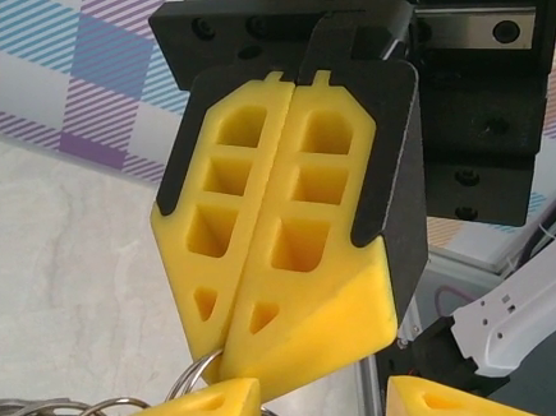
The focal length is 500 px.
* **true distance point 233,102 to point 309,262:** 1.5in
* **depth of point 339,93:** 4.0in
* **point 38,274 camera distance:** 20.7in
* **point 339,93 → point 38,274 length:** 19.7in
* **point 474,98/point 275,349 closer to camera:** Point 275,349
